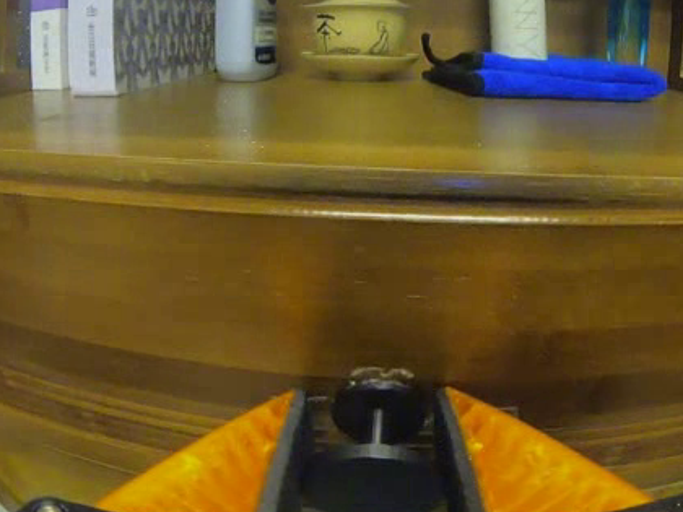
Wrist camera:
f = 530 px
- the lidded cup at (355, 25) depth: 0.317 meters
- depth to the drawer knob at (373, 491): 0.119 meters
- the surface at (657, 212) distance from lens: 0.129 meters
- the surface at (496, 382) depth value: 0.152 meters
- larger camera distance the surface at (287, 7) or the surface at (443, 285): the surface at (287, 7)
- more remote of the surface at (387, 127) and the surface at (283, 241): the surface at (387, 127)
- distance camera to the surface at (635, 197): 0.132 meters
